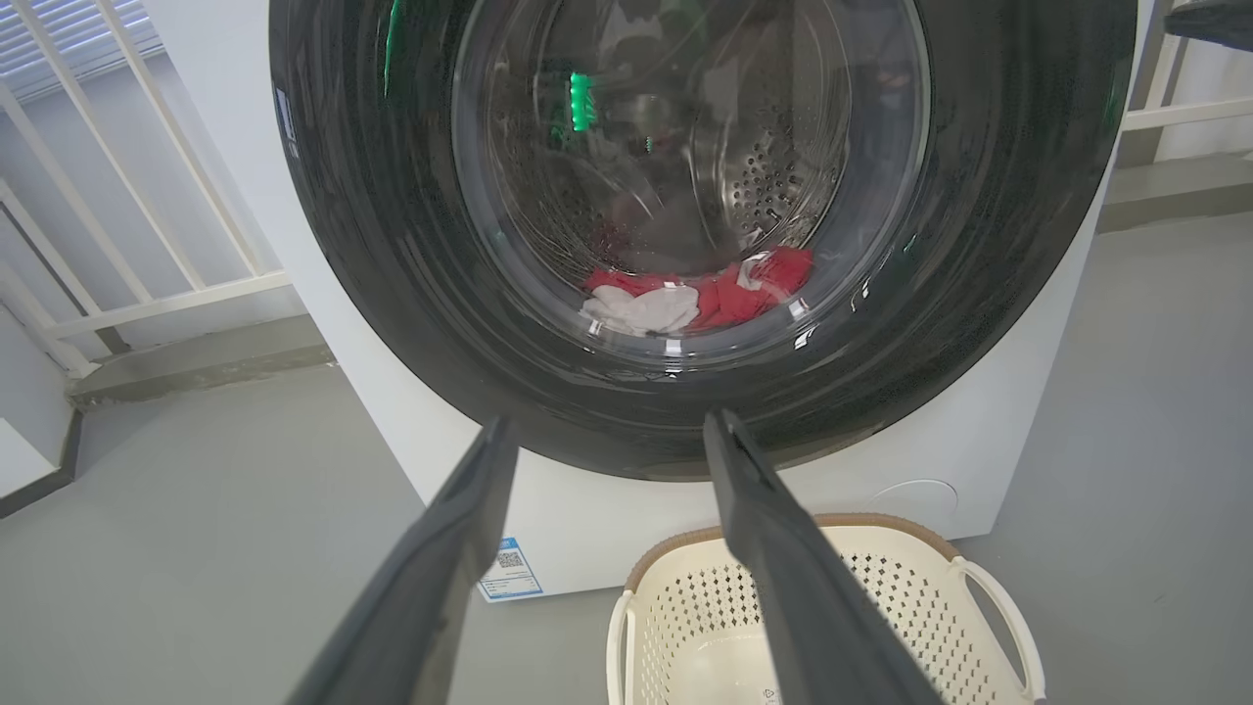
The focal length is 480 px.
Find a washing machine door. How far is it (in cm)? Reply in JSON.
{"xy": [979, 246], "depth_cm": 28.8}
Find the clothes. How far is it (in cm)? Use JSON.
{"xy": [719, 295], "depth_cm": 39.7}
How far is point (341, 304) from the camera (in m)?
0.33
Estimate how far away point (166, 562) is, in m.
0.67
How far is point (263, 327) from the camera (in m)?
1.17
